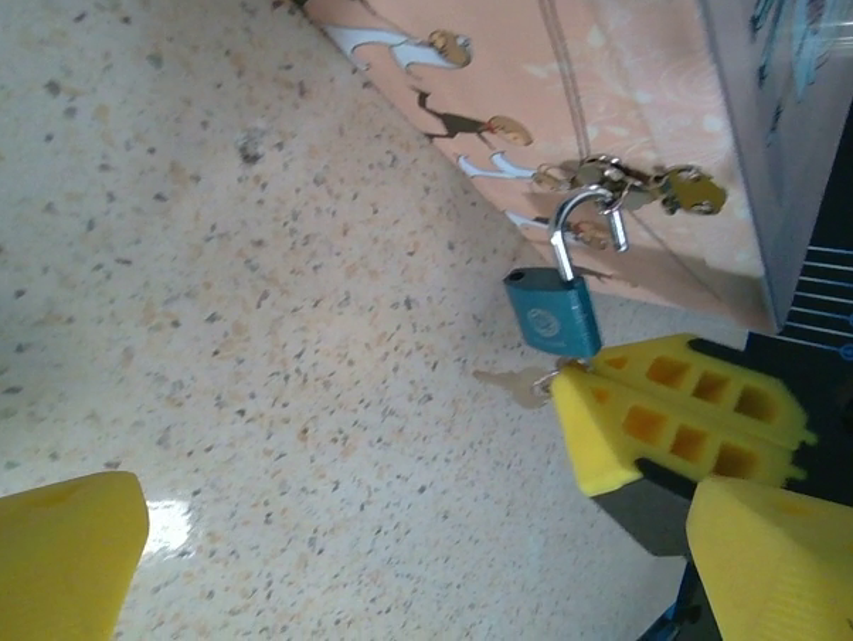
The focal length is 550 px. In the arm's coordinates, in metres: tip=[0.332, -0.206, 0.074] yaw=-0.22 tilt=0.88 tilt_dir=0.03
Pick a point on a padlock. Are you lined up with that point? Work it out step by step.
Padlock: pixel (547, 297)
Where the gripper would land if lowered straight down: (218, 395)
Gap right in the picture ≈ 0.075 m
Gap up in the picture ≈ 0.017 m
Picture right, in the arm's axes = (cos(yaw), sin(yaw)) = (cos(-0.22), sin(-0.22)) = (0.976, -0.218)
Picture up, in the arm's axes = (-sin(yaw), cos(yaw)) = (0.218, 0.976)
Move = gap right · picture right + gap up · picture up = 0.075 · (0.976, -0.218) + 0.017 · (0.218, 0.976) = (0.077, 0.000) m
Goal = tip + move = (0.332, -0.206) + (0.077, 0.000) = (0.409, -0.206) m
Length of the move = √(0.077² + 0.000²) = 0.077 m
Lined up (within 0.02 m)? 0.077 ≥ 0.02, so no
